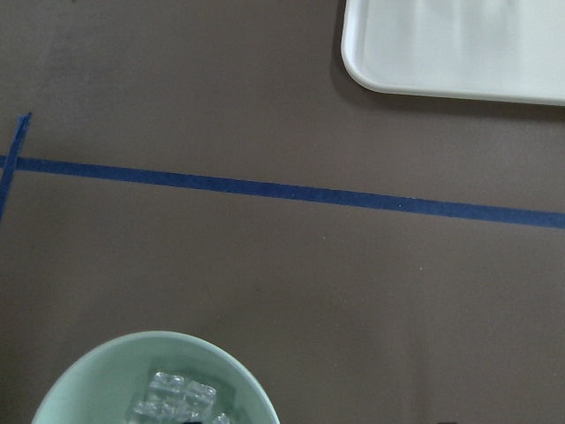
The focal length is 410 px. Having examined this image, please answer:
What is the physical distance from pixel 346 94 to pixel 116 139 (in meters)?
0.163

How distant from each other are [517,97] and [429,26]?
0.076 m

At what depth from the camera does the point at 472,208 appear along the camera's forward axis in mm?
252

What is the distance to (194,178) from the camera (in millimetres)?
275

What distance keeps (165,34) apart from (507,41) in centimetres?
24.0

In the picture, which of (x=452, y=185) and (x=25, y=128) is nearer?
(x=452, y=185)

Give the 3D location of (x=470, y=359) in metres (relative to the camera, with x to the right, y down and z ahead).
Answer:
(0.107, 0.085, 0.233)

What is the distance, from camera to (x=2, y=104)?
0.304 metres

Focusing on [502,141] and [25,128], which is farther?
[25,128]

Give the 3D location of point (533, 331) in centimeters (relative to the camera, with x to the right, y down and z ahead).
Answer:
(14.3, 6.9, 23.3)

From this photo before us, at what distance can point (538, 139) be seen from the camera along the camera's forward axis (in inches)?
10.14

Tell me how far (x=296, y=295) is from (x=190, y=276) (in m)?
0.069

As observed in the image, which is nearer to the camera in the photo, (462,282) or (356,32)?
(462,282)

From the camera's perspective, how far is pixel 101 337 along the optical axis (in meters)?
0.258

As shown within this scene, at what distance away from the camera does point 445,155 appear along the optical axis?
26.1cm

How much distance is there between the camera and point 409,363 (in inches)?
9.29

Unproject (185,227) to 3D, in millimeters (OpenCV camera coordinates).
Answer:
(-64, 11, 268)

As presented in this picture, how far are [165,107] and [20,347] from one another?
0.185 meters

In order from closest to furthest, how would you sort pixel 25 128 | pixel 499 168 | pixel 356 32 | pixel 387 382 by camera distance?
pixel 387 382 < pixel 499 168 < pixel 356 32 < pixel 25 128

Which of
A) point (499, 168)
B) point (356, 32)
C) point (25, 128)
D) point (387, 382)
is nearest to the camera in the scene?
point (387, 382)

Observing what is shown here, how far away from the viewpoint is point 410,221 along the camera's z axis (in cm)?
25.4

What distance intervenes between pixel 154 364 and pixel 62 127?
0.597 feet

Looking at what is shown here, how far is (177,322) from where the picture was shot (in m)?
0.254
